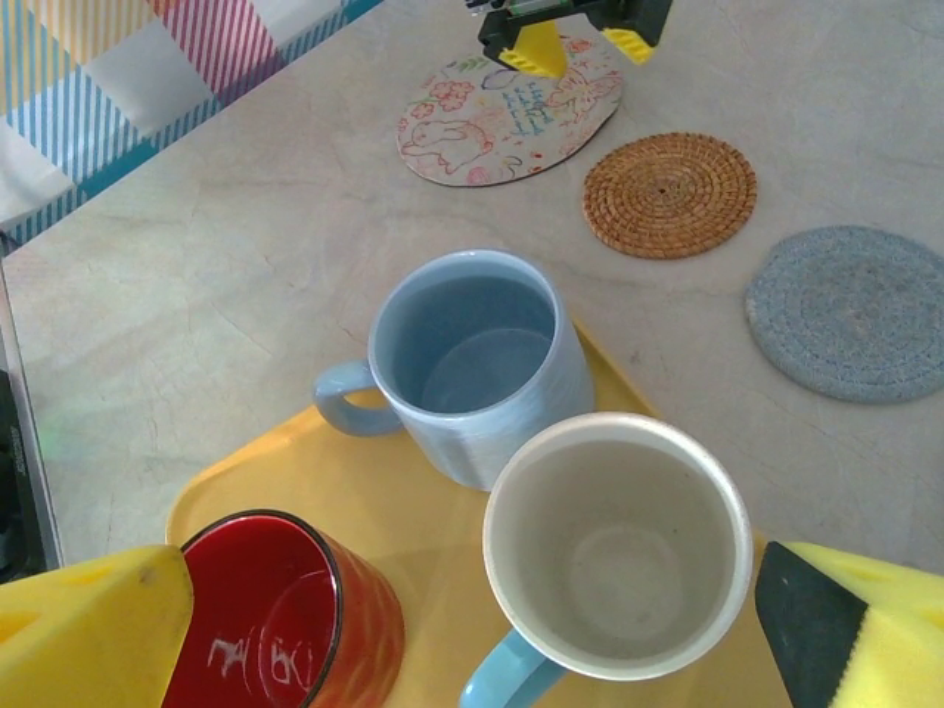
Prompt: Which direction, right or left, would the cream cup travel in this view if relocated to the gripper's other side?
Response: left

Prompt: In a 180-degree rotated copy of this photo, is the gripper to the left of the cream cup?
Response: no

